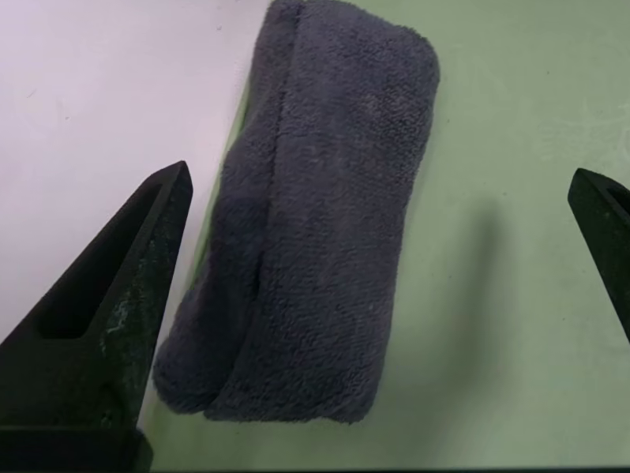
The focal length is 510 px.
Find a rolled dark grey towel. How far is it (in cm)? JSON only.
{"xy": [323, 211], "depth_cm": 12.7}
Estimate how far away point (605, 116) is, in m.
0.163
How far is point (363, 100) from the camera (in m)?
0.130
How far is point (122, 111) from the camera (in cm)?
19.7
